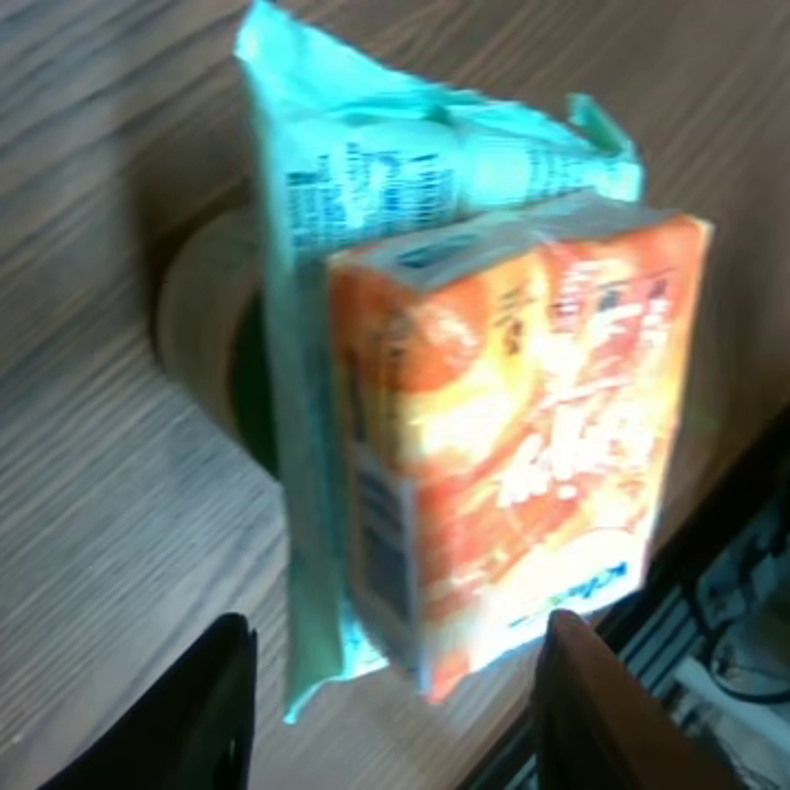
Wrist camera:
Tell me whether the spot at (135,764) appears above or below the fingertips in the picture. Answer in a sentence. In the picture, the spot at (135,764) is below the fingertips.
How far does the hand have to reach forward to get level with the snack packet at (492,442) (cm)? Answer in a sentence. For the fingertips to be even with the snack packet at (492,442), the arm must advance 1.8 centimeters.
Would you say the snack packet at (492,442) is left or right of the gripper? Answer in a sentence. In this image, the snack packet at (492,442) sits on the gripper's right.
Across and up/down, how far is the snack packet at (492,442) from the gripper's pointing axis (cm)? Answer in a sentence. The sideways and vertical offset from the gripper's axis to the snack packet at (492,442) is 1.6 centimeters right and 2.2 centimeters up.
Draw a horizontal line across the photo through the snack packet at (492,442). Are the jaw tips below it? Yes.
